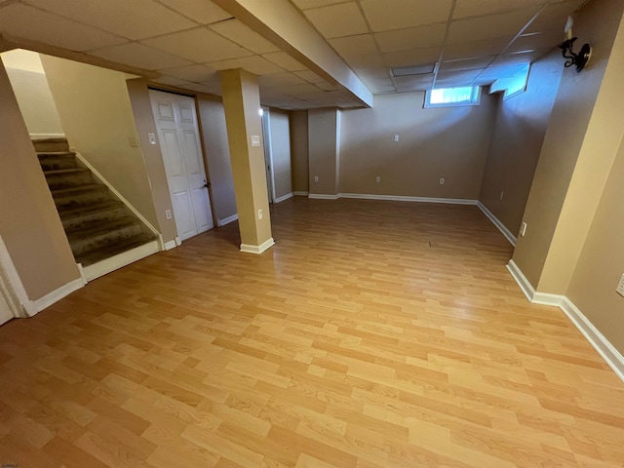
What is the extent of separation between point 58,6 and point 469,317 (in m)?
3.53

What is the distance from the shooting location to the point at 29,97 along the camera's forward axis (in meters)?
4.23

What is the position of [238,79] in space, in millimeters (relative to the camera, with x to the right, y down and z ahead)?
(-819, -1719, 2775)

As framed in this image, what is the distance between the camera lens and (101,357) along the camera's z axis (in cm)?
178

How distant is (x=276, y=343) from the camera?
1872 mm

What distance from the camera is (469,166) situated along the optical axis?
5.70 metres

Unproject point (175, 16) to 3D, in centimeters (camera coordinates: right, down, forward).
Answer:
(-88, -141, 162)

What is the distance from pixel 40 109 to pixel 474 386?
7.07 metres

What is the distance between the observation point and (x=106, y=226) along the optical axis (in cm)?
345

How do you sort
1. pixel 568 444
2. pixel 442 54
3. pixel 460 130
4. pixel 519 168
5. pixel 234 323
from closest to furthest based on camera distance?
pixel 568 444 < pixel 234 323 < pixel 442 54 < pixel 519 168 < pixel 460 130

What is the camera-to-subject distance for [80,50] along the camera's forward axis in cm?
210

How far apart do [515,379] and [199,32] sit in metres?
3.20

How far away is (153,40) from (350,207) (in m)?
4.53

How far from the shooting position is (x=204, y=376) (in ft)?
5.29

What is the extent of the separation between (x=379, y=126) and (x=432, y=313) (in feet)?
17.0

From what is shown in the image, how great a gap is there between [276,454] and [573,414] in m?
1.58

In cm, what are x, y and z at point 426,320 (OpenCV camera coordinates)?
(96, 72, 209)

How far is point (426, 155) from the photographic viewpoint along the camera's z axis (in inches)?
235

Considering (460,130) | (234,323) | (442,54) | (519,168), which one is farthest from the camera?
(460,130)

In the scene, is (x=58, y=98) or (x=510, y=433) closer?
(x=510, y=433)

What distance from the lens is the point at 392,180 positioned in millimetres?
6391

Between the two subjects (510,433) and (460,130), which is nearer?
(510,433)
